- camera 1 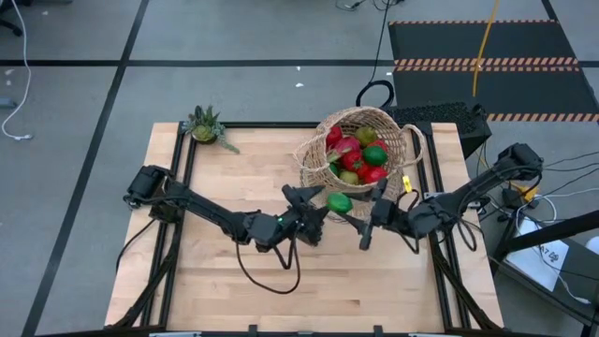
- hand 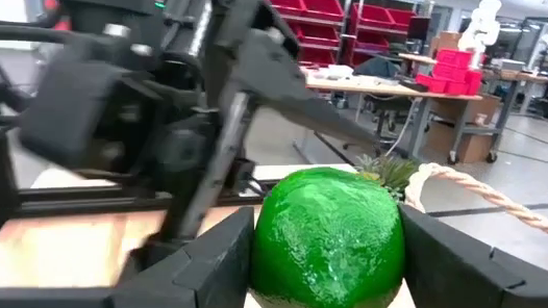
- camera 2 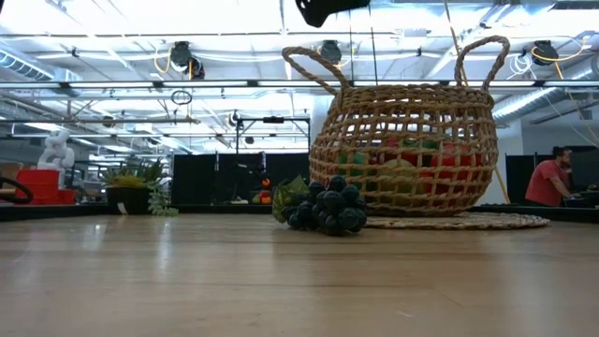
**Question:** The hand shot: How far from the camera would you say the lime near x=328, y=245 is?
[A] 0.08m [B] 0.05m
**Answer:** A

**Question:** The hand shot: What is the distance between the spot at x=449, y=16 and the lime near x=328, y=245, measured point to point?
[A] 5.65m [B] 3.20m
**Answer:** A

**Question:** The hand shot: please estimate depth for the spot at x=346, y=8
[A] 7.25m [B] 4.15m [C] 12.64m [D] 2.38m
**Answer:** B

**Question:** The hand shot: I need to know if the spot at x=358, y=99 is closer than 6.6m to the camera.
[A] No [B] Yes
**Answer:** B

